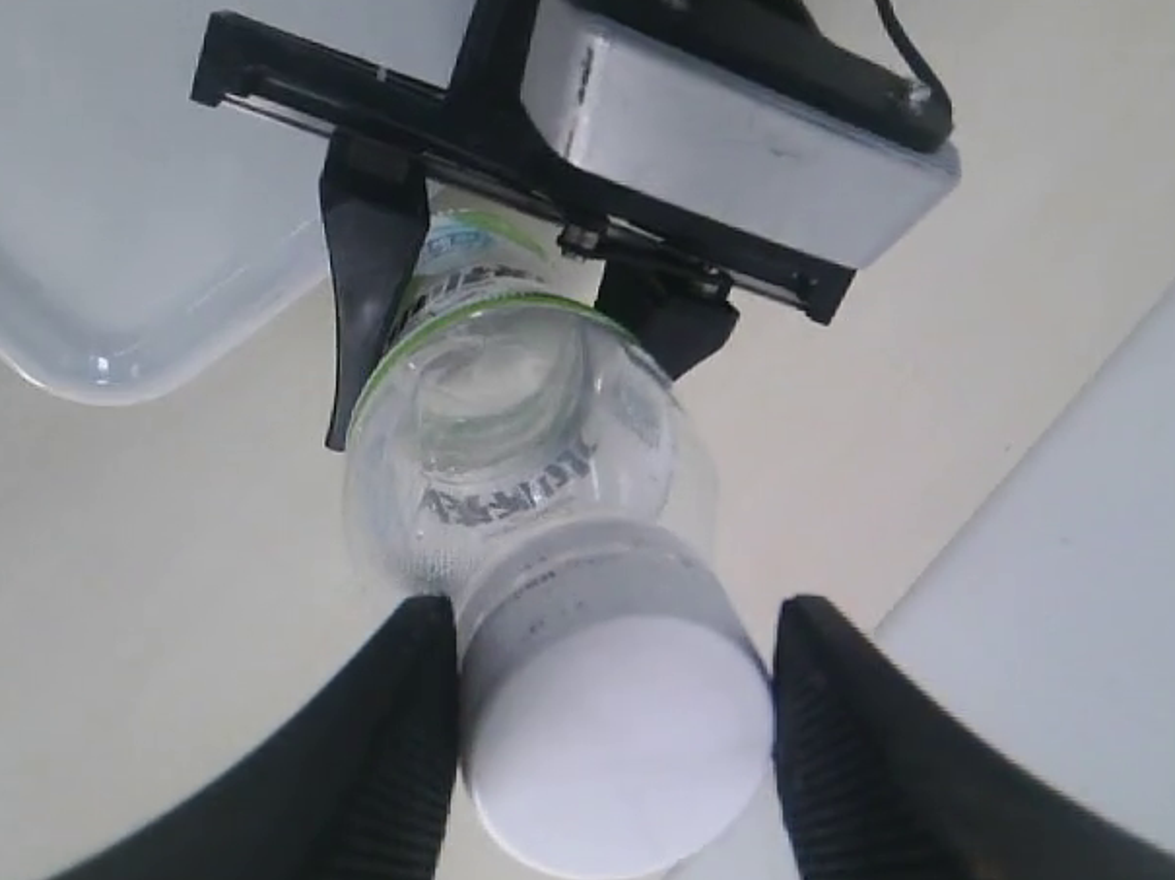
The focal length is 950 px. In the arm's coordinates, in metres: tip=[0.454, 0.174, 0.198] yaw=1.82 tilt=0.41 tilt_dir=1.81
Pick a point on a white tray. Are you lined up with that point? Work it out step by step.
White tray: pixel (154, 226)
Going straight down, the gripper lands at: (507, 519)
Offset right in the picture: about -0.048 m
Offset up in the picture: about 0.017 m
Picture right, in the arm's axes = (cos(yaw), sin(yaw)) = (cos(1.82), sin(1.82)) = (-0.247, 0.969)
Picture up, in the arm's axes = (-sin(yaw), cos(yaw)) = (-0.969, -0.247)
Move = offset right * picture right + offset up * picture up = -0.048 * (-0.247, 0.969) + 0.017 * (-0.969, -0.247) = (-0.005, -0.051) m
Target = tip + move = (0.454, 0.174) + (-0.005, -0.051) = (0.449, 0.123) m
Distance to move = sqrt((-0.005)^2 + (-0.051)^2) = 0.051 m
Lined up (within 0.02 m)? 0.051 >= 0.02, so no
